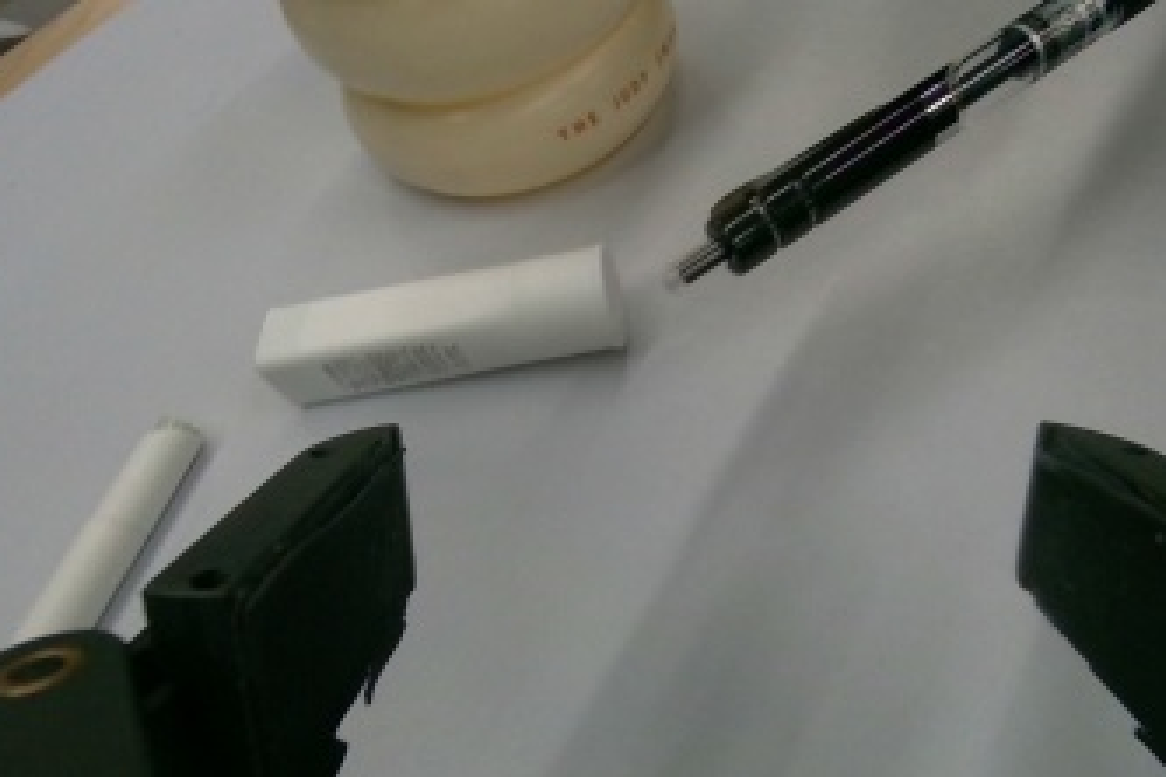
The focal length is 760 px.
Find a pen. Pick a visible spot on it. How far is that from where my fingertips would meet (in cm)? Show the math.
Where the fingertips would meet: at (703, 470), depth ≈ 11.4 cm
Pen: at (775, 208), depth ≈ 13.4 cm
Forward = object depth − fingertip depth = 13.4 − 11.4 = 2.0 cm
Right of the fingertips ≈ 1.5 cm
Down from the fingertips ≈ -4.5 cm
Total distance = √(forward² + right² + down²) = √(2.0² + 1.5² + (-4.5)²) = 5.1 cm
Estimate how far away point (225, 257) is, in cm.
23.7
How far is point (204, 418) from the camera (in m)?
0.204
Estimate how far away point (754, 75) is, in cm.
23.6
